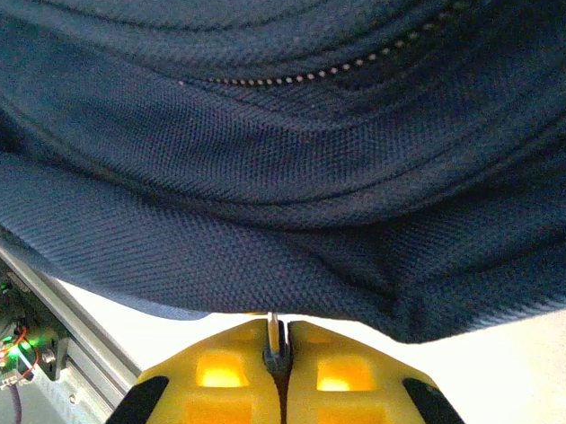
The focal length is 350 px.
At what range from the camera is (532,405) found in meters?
0.14

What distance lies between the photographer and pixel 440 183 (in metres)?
0.08

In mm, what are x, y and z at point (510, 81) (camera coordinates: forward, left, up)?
(74, -48, 27)

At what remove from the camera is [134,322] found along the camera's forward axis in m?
0.28

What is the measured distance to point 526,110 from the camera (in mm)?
73

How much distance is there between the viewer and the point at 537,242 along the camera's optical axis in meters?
0.07

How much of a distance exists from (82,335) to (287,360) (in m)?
0.34

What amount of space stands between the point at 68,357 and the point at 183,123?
380 millimetres

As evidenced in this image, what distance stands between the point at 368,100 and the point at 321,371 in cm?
5.9

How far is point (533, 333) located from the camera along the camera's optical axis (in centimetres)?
13.8

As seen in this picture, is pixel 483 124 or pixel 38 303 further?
pixel 38 303

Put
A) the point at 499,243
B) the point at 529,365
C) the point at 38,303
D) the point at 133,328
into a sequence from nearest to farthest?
the point at 499,243 < the point at 529,365 < the point at 133,328 < the point at 38,303

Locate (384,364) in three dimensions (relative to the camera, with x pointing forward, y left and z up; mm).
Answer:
(68, -20, -29)

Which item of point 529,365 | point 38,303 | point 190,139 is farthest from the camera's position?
point 38,303

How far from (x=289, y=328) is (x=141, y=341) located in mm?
240

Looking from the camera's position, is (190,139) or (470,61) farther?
(190,139)

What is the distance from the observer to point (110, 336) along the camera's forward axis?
315mm

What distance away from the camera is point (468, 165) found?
0.245 feet

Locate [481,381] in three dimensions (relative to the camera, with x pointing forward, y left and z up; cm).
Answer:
(15.1, -8.5, -7.3)

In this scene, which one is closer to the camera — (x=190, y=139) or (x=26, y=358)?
(x=190, y=139)

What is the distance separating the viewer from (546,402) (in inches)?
5.50

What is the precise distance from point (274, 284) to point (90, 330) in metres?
0.33
